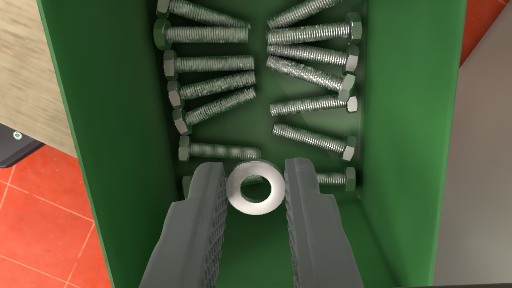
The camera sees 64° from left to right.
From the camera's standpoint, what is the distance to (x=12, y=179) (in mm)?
1341

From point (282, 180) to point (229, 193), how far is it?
0.85 inches

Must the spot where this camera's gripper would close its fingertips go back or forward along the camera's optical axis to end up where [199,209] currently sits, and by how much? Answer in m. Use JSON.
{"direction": "back", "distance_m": 0.037}

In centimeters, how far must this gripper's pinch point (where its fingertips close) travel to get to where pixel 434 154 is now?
7.6

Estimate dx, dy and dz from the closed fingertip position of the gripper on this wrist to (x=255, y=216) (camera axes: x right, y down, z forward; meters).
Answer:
(0.000, 0.037, 0.136)

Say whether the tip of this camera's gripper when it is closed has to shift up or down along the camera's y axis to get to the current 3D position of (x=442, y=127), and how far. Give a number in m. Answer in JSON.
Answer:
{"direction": "up", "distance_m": 0.022}

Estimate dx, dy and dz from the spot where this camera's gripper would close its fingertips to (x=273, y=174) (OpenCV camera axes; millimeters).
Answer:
(7, -3, -4)

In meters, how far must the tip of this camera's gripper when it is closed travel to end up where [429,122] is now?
0.078

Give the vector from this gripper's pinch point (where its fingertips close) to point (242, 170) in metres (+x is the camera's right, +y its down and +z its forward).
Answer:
(-0.005, -0.005, -0.005)

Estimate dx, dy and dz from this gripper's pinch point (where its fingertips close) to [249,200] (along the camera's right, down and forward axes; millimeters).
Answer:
(-2, 7, 1)

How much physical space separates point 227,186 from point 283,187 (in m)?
0.022

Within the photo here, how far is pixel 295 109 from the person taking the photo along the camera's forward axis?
10.74 inches

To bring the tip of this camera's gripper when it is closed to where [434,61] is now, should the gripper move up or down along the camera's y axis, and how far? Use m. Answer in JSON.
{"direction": "up", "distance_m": 0.048}

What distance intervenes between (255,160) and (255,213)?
0.91 inches

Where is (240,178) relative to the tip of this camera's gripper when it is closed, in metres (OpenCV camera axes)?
(-0.006, -0.002, -0.004)

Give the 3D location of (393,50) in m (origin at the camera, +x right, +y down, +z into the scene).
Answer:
(0.072, -0.049, 0.214)

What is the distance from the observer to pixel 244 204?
6.46 inches

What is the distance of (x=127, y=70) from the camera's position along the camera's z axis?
220 mm

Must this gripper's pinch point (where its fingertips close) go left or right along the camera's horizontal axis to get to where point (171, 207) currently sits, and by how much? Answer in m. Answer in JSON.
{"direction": "left", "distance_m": 0.026}

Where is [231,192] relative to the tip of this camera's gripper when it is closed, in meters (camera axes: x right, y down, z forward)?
(-0.009, 0.004, -0.001)
